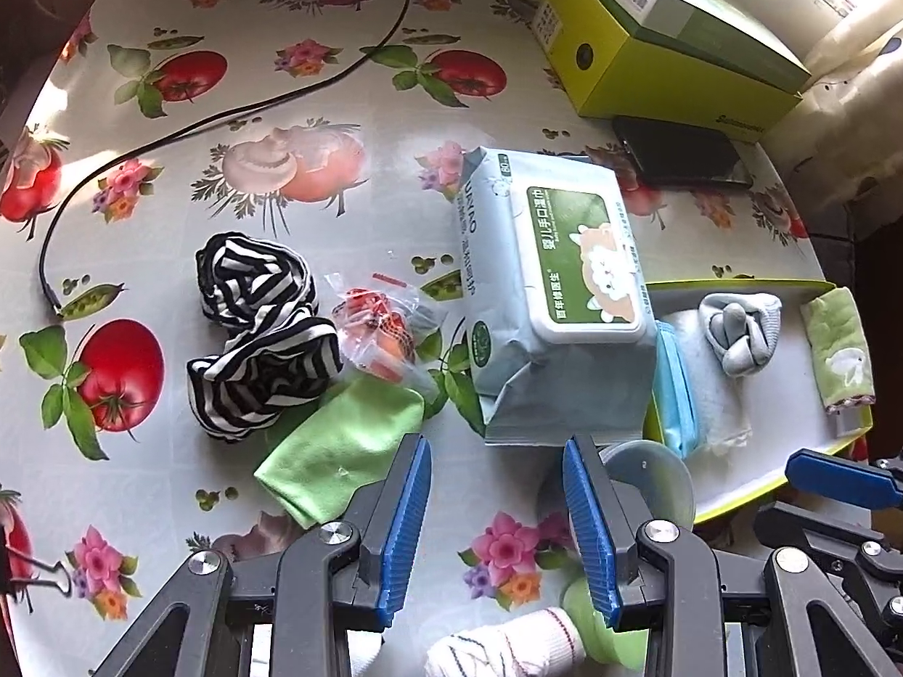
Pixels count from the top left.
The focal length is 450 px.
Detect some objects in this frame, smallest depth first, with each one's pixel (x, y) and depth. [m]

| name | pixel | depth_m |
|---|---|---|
| green cloth | [602, 644] | 0.178 |
| black white striped scrunchie | [278, 355] | 0.190 |
| green cloth | [346, 444] | 0.205 |
| clear plastic cup | [663, 479] | 0.206 |
| blue wet wipes pack | [557, 305] | 0.209 |
| small clear plastic bag | [381, 321] | 0.217 |
| blue wet wipes pack | [673, 398] | 0.246 |
| light green folded sock | [842, 367] | 0.313 |
| black smartphone | [664, 154] | 0.366 |

